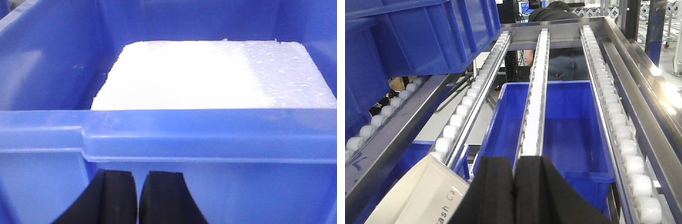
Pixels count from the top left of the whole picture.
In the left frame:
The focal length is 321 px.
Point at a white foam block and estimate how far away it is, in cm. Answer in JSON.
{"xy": [216, 75], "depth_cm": 37.6}
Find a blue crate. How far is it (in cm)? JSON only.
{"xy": [189, 175], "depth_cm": 16.0}
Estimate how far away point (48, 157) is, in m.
0.162
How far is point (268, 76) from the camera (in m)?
0.368
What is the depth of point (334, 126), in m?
0.130
